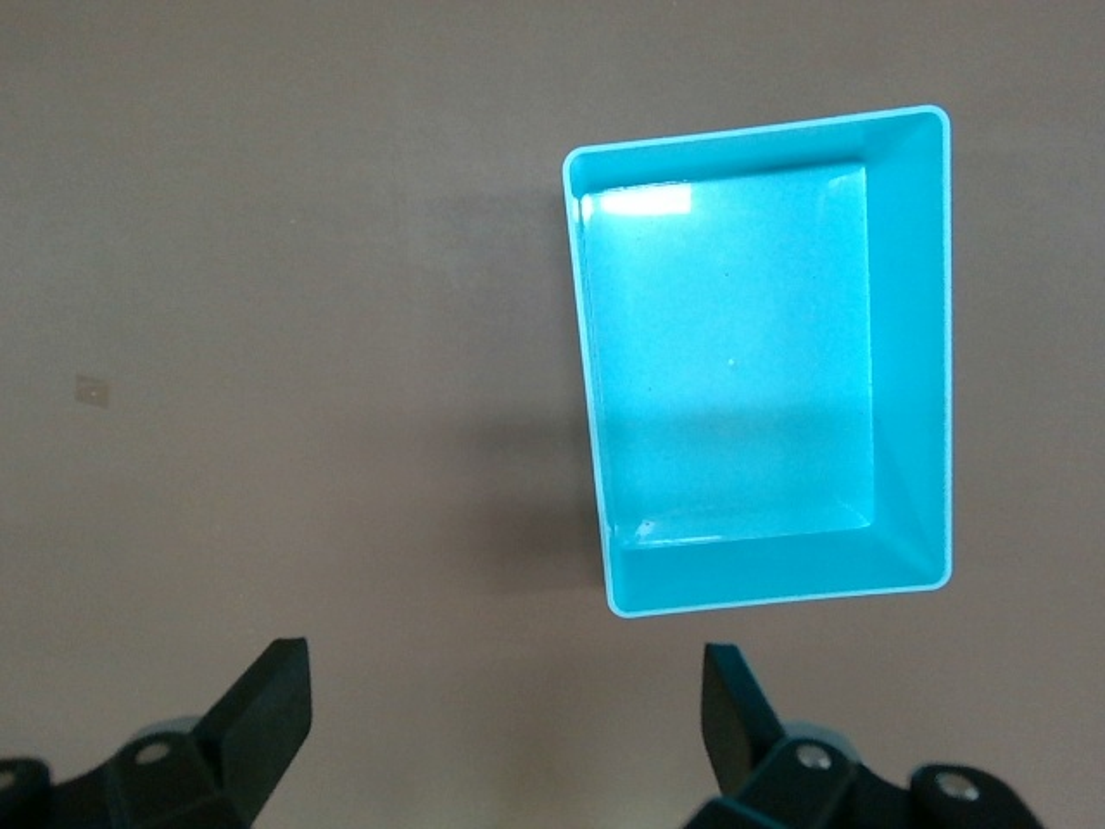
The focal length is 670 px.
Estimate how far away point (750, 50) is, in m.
0.497
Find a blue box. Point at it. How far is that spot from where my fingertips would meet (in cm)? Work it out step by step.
Where the fingertips would meet: at (512, 660), depth ≈ 16.4 cm
Blue box: at (765, 266), depth ≈ 52.3 cm
Ahead = object depth - fingertip depth = 52.3 - 16.4 = 35.9 cm
Right of the fingertips ≈ 17.5 cm
Down from the fingertips ≈ -17.8 cm
Straight-line distance = √(ahead² + right² + down²) = √(35.9² + 17.5² + (-17.8)²) = 43.7 cm
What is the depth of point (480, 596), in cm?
57.7
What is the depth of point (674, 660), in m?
0.582
